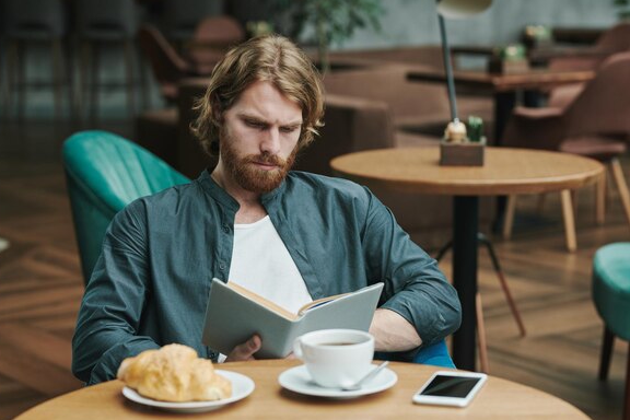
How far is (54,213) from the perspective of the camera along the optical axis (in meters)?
6.48

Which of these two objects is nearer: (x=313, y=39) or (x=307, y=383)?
(x=307, y=383)

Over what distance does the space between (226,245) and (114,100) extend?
33.1ft

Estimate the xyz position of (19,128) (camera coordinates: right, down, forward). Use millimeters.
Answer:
(-2696, -743, 10500)

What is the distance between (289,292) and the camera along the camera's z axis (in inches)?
79.9

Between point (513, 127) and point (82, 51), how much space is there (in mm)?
6721

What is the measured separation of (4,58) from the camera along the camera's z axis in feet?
37.6

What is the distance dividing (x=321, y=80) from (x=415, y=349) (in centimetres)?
56

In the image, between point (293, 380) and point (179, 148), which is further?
point (179, 148)

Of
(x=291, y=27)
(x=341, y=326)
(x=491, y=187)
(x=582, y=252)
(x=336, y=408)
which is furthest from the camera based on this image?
(x=291, y=27)

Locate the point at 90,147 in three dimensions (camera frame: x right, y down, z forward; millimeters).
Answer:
(-587, -164, 3005)

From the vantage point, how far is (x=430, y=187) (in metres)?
3.12

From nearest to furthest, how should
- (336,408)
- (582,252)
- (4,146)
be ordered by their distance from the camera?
(336,408), (582,252), (4,146)

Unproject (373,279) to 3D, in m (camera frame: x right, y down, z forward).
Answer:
(0.11, 0.13, 2.14)

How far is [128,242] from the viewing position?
1.96 metres

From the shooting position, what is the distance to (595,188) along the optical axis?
6.63 metres

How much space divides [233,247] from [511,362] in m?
1.99

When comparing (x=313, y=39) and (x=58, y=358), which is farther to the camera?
(x=313, y=39)

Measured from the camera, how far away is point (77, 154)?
2.96m

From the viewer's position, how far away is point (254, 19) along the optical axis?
1137 cm

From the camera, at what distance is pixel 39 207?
6676mm

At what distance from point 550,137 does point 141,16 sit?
6.68m

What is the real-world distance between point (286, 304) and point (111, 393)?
571mm
